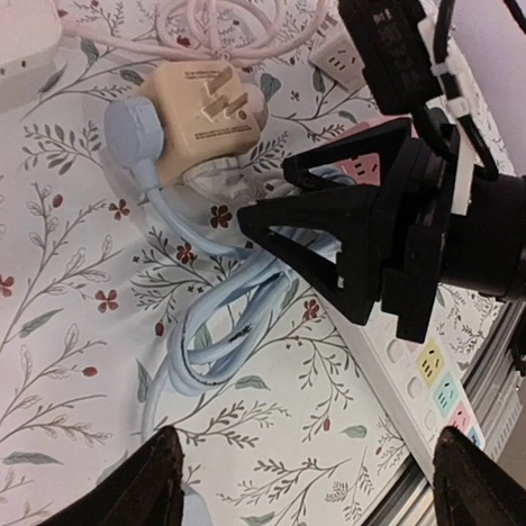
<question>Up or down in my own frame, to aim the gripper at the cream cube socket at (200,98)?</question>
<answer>up</answer>
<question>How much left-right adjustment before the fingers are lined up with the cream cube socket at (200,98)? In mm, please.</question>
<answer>56 millimetres to the left</answer>
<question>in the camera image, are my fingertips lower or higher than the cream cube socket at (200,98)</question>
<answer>lower</answer>
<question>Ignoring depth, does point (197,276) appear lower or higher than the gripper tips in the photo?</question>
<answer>higher</answer>
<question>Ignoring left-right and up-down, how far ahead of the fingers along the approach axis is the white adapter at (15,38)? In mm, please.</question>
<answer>around 111 millimetres</answer>
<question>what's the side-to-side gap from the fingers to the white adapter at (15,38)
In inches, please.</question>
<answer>6.1 inches to the left</answer>
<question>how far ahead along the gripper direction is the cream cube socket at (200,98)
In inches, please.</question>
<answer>around 5.4 inches</answer>
